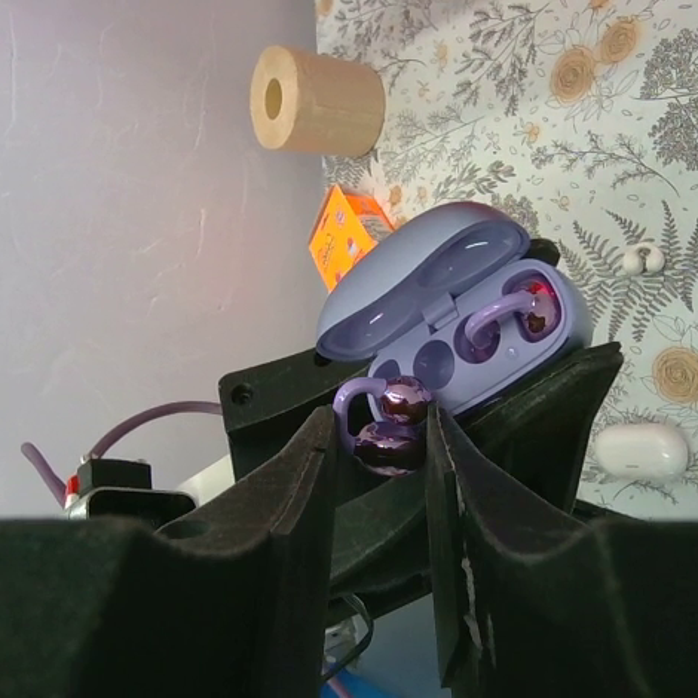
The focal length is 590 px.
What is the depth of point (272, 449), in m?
0.201
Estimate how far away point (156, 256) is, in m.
0.682
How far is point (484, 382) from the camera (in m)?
0.144
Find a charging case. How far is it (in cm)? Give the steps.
Pixel: (400, 308)
Edges: (399, 231), (491, 397)
Span in the image = √((491 − 399)² + (397 − 231)²) = 190 px
Actual span ≈ 4.6 cm
Depth = focal length × actual span ÷ span in the image = 590 × 4.6 ÷ 190 = 14.3 cm
